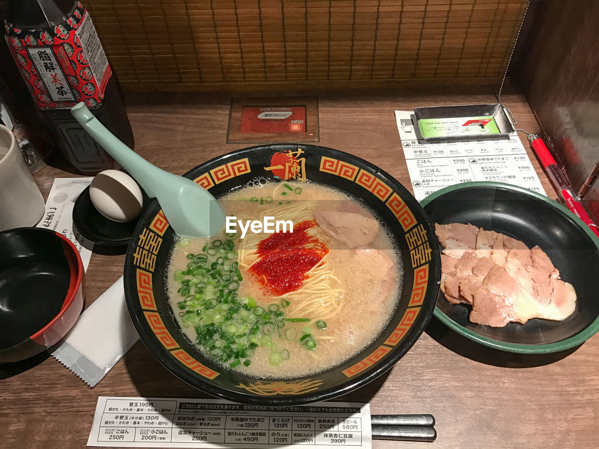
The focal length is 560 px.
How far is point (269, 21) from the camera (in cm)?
53.9
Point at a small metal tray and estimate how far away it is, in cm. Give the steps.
Pixel: (466, 115)
Edges: (416, 119), (511, 122)
Size in the image = √((511 − 416)² + (122 − 119)²) = 95 px
Physical size ≈ 9.5 cm
Distance from the camera = focal length × physical size ÷ size in the image = 560 × 9.5 ÷ 95 = 56.0 cm
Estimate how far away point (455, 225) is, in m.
0.46
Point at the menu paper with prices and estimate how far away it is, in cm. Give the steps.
Pixel: (463, 161)
Edges: (404, 153), (535, 172)
Size in the image = √((535 − 404)² + (172 − 153)²) = 132 px
Physical size ≈ 12.5 cm
Distance from the camera = focal length × physical size ÷ size in the image = 560 × 12.5 ÷ 132 = 53.0 cm
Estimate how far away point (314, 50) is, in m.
0.57
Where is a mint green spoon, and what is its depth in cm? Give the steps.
Pixel: (160, 183)
Edges: (70, 109), (218, 231)
Size in the image = √((218 − 70)² + (231 − 109)²) = 192 px
Physical size ≈ 14.3 cm
Distance from the camera = focal length × physical size ÷ size in the image = 560 × 14.3 ÷ 192 = 41.7 cm
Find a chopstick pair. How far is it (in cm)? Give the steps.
Pixel: (404, 427)
Edges: (370, 425), (436, 431)
Size in the image = √((436 − 370)² + (431 − 425)²) = 66 px
Physical size ≈ 4.4 cm
Distance from the camera = focal length × physical size ÷ size in the image = 560 × 4.4 ÷ 66 = 37.3 cm
